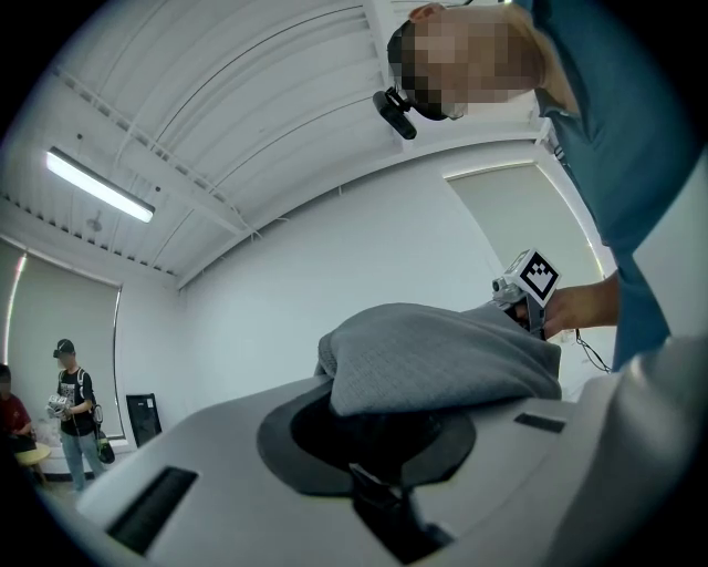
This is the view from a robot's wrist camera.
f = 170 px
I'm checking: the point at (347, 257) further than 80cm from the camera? yes
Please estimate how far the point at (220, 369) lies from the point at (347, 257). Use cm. roughly 195.3cm
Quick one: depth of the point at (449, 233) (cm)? roughly 115.2cm
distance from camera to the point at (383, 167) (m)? roughly 1.375m
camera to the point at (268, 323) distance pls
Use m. roughly 1.455m
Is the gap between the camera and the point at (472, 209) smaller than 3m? yes
